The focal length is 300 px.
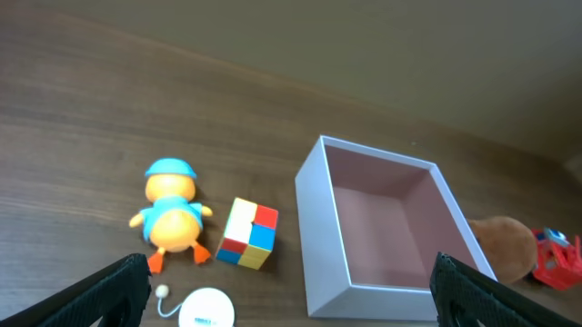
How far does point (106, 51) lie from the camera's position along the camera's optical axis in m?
0.47

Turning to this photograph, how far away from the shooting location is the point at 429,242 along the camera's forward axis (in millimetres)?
414

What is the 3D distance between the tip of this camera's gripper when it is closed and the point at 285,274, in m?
0.26

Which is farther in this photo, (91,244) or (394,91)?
(394,91)

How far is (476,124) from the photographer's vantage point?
755mm

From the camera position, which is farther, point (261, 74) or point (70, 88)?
point (261, 74)

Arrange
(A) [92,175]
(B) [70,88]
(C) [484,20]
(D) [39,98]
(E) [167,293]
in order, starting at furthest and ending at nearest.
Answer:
(C) [484,20], (B) [70,88], (D) [39,98], (A) [92,175], (E) [167,293]

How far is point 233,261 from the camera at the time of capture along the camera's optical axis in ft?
1.04

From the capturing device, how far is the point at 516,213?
0.60 meters

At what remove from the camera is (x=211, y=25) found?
533 mm

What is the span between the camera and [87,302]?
68mm

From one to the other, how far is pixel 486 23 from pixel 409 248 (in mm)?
463

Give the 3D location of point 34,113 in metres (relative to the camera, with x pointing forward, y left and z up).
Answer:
(0.352, 0.311, 0.061)

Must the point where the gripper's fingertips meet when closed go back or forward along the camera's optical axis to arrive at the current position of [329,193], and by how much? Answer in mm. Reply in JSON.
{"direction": "forward", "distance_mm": 221}

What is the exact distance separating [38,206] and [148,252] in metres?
0.12

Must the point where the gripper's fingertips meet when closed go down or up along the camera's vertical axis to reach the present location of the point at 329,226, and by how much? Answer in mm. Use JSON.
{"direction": "down", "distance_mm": 30}

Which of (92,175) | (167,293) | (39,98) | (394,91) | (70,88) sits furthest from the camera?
(394,91)

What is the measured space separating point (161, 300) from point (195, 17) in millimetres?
462

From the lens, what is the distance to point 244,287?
310 millimetres

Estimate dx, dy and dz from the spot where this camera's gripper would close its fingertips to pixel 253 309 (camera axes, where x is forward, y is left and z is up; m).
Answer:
(0.204, 0.038, -0.114)

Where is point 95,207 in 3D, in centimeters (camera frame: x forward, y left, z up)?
(30.8, 20.5, -4.6)

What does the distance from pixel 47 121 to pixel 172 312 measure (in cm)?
27.7

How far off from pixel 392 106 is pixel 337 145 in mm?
373

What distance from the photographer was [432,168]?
0.43 meters

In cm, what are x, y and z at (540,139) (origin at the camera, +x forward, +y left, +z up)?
(81.2, -69.3, 6.9)

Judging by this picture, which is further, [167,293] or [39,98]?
[39,98]

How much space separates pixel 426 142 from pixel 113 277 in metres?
0.68
